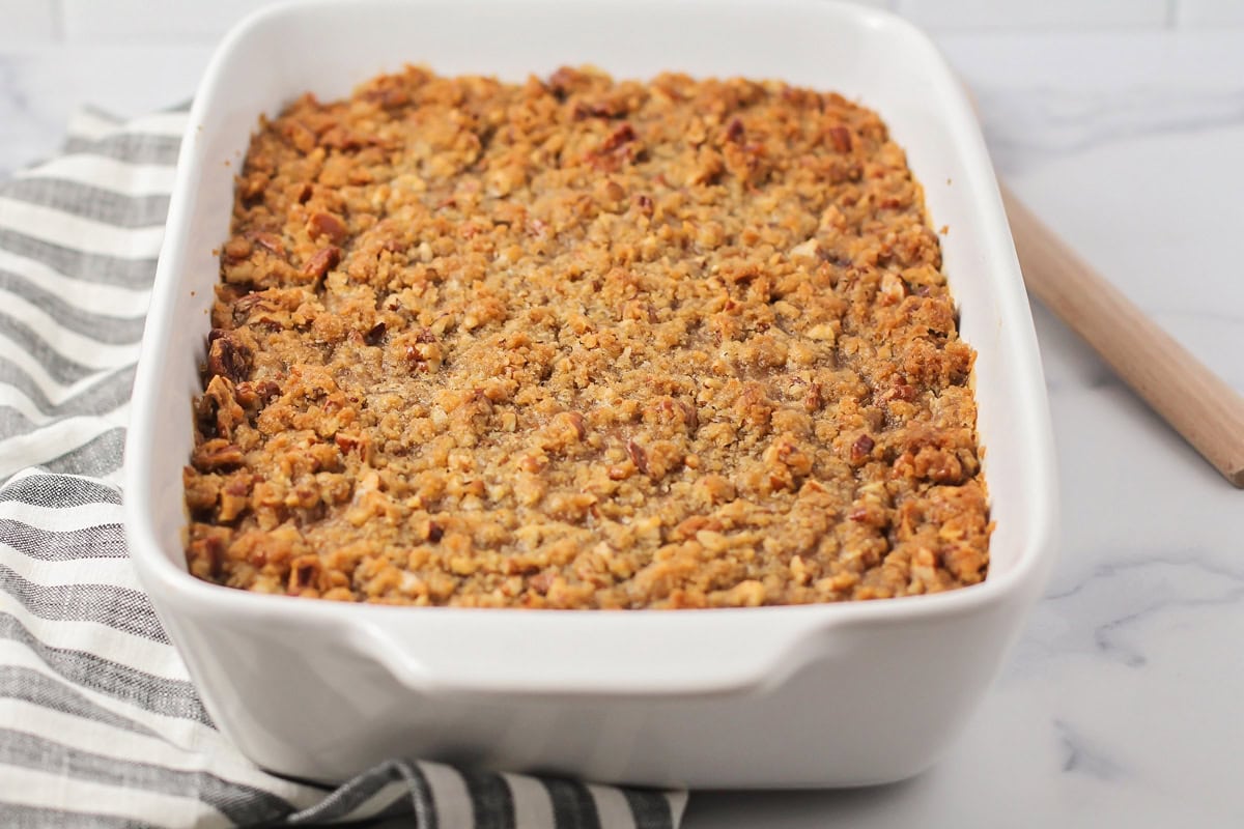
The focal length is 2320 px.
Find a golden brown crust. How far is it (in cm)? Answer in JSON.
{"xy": [584, 354], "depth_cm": 66.6}
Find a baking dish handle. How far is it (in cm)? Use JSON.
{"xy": [593, 649], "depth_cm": 53.6}
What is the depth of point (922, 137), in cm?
75.1
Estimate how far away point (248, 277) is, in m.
0.697
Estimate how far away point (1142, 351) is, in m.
0.745
